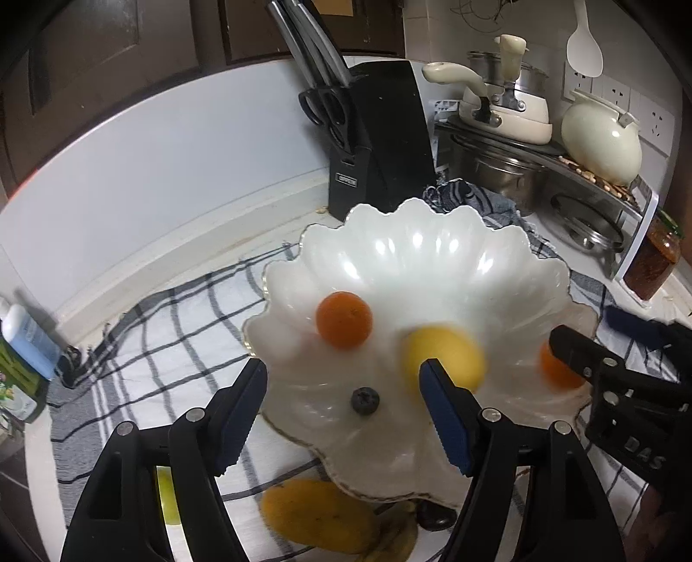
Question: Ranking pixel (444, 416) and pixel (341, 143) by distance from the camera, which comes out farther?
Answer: pixel (341, 143)

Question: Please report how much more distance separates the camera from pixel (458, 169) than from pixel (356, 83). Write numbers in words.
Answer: seven inches

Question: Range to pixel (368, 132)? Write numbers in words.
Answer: ten inches

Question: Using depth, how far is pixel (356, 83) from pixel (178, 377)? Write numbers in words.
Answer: fourteen inches

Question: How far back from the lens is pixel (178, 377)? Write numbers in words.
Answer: nine inches

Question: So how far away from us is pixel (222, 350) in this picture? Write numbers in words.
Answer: ten inches

